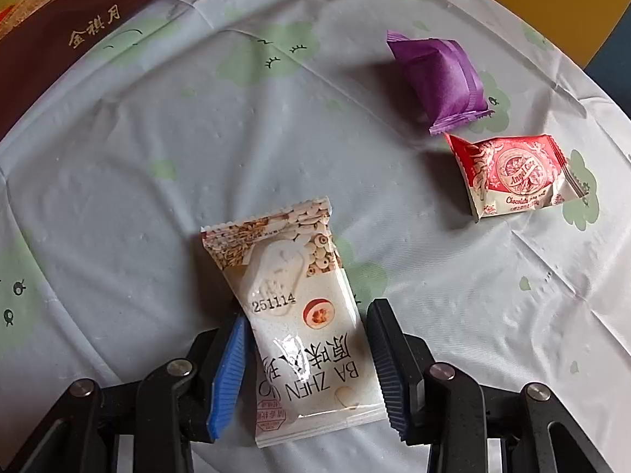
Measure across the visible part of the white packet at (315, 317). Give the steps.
True size ≈ 3.6 cm
Endpoints: (253, 335), (356, 307)
Apparent size = √((356 - 253)² + (335 - 307)²) = 107 px
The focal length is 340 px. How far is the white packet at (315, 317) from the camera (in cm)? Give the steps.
Distance = focal length × true size / apparent size = 340 × 3.6 / 107 = 11.4 cm
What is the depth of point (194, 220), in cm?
13.0
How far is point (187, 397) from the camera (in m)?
0.07
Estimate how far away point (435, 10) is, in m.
0.22
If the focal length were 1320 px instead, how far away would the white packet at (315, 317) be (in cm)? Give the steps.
Distance = focal length × true size / apparent size = 1320 × 3.6 / 107 = 44.4 cm
